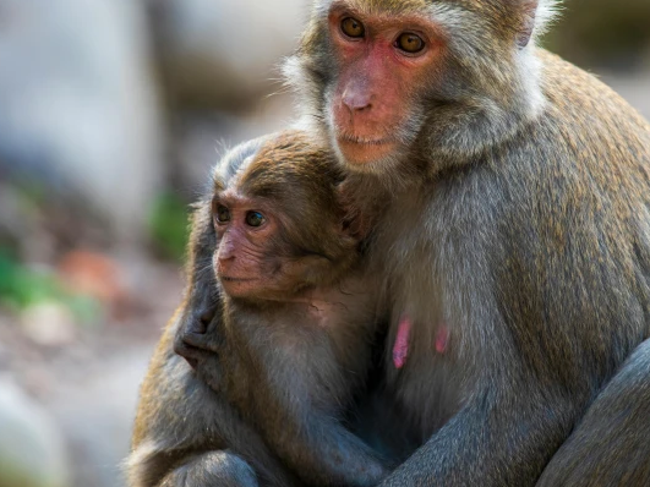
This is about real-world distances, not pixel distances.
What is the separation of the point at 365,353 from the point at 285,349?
1.52ft

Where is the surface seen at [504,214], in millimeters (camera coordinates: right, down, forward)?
(687, -110, 5111)

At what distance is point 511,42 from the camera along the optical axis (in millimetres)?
5196

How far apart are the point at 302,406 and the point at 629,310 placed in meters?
1.37

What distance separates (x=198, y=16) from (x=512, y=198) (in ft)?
37.0

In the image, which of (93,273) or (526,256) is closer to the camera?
(526,256)

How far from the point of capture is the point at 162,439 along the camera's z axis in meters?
5.81

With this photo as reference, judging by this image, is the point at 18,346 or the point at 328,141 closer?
the point at 328,141

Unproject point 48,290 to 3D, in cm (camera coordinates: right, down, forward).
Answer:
(-234, 40, 1150)

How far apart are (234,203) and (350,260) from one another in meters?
0.55

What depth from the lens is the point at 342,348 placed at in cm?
578

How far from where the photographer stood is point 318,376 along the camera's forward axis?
18.4 feet

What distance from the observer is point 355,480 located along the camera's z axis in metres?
5.41

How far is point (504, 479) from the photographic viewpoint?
5087 millimetres

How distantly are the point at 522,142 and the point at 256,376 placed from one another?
1447 millimetres

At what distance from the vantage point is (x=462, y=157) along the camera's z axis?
202 inches

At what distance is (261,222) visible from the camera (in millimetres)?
5570

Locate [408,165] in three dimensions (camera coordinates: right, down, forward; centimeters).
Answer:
(32, -30, 519)

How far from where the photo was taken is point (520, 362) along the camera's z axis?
5.06 metres

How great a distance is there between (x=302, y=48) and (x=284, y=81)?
0.24m

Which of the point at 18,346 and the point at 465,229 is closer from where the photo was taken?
the point at 465,229
